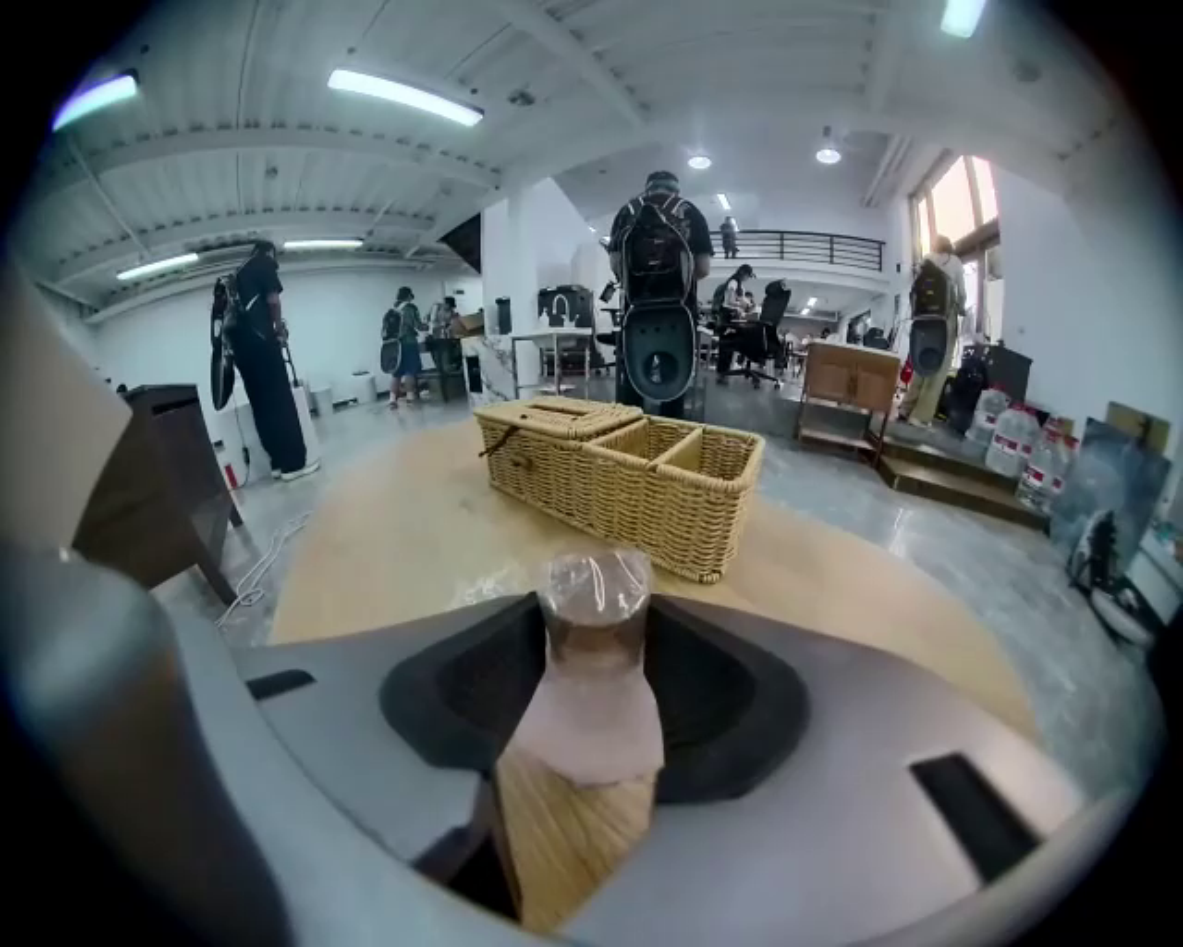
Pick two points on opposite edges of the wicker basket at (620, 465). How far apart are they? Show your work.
True size ≈ 14.7 cm
Edges: (595, 535), (627, 406)
Size in the image = √((627 − 595)² + (535 − 406)²) = 133 px
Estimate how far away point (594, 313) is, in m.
3.244
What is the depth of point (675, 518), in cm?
20.9
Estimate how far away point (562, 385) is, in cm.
291.9
